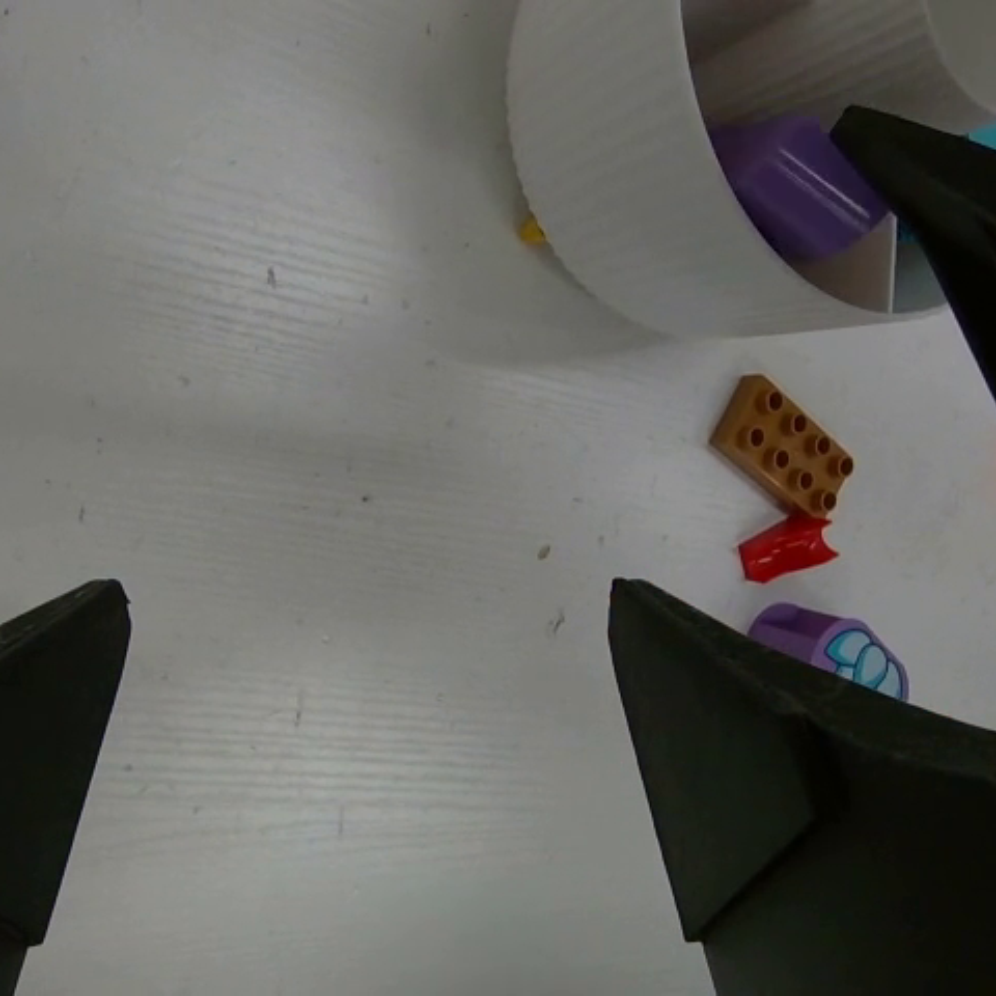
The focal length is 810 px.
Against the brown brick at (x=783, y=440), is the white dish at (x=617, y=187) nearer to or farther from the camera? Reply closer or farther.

Closer

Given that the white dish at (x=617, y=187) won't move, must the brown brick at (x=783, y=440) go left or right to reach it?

Left

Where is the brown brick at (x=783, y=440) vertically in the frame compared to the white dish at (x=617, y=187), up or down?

Down

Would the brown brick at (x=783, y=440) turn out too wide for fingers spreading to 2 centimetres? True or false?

True

